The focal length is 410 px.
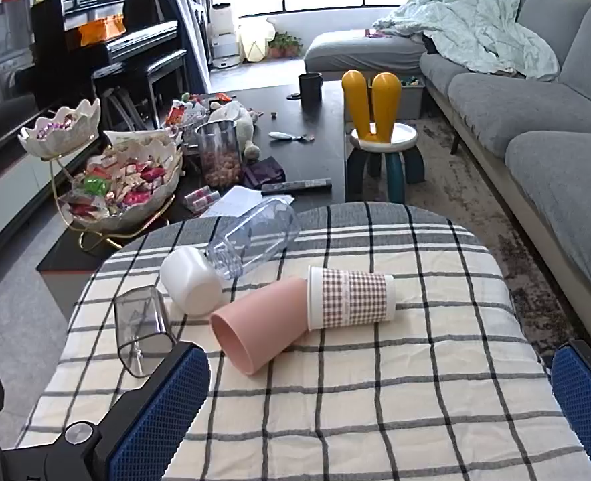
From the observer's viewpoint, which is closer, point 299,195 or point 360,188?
point 299,195

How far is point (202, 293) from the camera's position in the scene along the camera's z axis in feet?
1.558

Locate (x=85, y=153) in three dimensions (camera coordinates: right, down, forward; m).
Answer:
(-1.237, -0.477, 2.132)

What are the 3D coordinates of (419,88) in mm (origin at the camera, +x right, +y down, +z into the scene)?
(699, -885, 2204)

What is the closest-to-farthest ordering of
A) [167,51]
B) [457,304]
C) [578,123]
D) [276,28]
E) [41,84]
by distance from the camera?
[457,304], [578,123], [41,84], [167,51], [276,28]

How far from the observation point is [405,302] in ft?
1.526

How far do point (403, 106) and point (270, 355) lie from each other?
216.0cm

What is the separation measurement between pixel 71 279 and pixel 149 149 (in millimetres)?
343

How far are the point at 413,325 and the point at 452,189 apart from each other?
127.5cm

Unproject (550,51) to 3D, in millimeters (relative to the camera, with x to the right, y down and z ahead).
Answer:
(1214, -945, 1588)

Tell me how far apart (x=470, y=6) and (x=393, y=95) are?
4.709 feet

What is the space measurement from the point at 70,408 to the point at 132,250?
29.2 cm

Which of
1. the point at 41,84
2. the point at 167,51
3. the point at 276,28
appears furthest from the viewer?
the point at 276,28

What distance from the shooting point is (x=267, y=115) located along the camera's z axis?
137.2cm

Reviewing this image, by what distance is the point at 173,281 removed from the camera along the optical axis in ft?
1.568

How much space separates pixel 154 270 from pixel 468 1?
8.242 ft

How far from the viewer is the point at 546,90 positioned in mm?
1371

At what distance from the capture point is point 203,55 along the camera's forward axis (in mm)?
3181

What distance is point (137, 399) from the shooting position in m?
0.085

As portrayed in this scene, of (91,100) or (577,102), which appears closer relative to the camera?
(577,102)

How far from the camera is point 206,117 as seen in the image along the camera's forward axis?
1.221 metres

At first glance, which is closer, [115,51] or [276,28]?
[115,51]

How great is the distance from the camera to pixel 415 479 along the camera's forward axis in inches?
11.55
